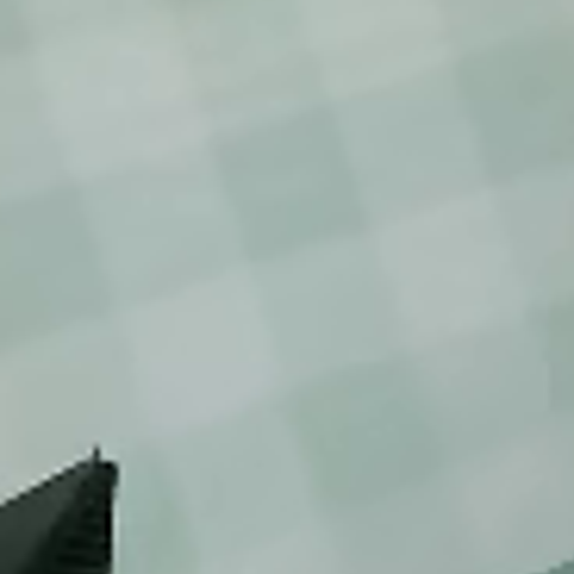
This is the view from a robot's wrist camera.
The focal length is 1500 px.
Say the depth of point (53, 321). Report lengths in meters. approx. 0.430 meters
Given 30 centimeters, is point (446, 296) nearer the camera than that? no
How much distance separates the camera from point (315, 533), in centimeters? approx. 43.9 centimeters
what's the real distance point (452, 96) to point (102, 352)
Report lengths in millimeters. approx. 129 millimeters
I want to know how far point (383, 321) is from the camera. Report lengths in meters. approx. 0.445 meters
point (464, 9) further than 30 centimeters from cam yes
